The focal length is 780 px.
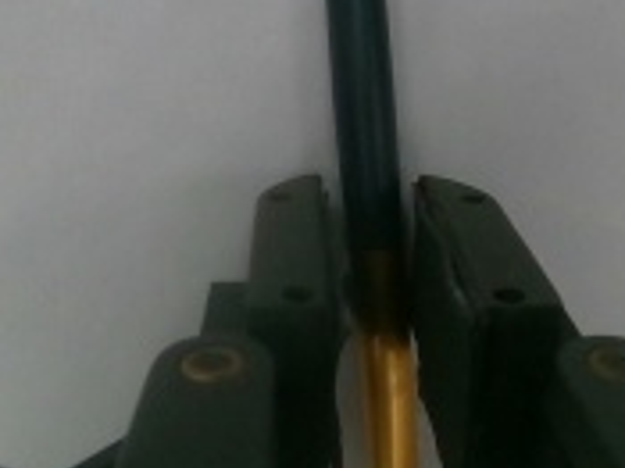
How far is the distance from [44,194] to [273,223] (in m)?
0.04

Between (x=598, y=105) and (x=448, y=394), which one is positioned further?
(x=598, y=105)

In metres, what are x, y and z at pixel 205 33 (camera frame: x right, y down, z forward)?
(-0.014, -0.027, 0.103)

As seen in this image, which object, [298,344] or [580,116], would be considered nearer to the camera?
[298,344]

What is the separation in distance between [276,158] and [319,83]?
0.01 m

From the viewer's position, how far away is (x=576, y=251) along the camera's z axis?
11.2 cm

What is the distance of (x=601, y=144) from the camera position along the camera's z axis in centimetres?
10.9

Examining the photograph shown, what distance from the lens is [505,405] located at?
0.240 feet

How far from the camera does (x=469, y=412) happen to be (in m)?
0.07

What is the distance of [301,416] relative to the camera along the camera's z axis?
72mm

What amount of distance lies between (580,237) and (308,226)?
0.161 ft

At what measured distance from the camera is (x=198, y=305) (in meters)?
0.11

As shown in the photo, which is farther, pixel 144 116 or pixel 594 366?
pixel 144 116

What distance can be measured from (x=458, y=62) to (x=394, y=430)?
0.05 m

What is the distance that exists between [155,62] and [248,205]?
23 mm

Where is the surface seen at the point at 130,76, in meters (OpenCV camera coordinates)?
(-0.025, -0.021, 0.103)

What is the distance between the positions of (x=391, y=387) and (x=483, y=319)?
27 millimetres

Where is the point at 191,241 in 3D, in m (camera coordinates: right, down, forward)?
(-0.017, 0.001, 0.108)

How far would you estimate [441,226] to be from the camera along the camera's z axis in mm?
84

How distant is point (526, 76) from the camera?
107 millimetres

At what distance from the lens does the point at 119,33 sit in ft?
0.33
